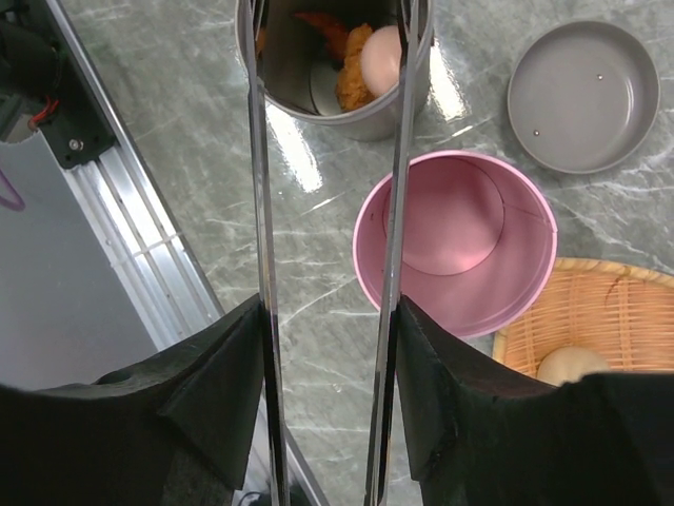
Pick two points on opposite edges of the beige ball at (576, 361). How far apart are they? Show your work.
True span ≈ 5.2 cm
Opposite edges: (538, 371), (601, 356)
Span in pixels = √((601 - 538)² + (371 - 356)²) = 65 px
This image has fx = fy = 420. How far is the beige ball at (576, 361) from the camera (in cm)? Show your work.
Depth = focal length × true span / span in pixels = 420 × 5.2 / 65 = 33.6 cm
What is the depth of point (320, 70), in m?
0.360
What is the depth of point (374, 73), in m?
0.284
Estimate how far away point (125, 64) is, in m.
0.404
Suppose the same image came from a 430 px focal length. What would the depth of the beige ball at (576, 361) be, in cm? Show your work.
Depth = focal length × true span / span in pixels = 430 × 5.2 / 65 = 34.4 cm
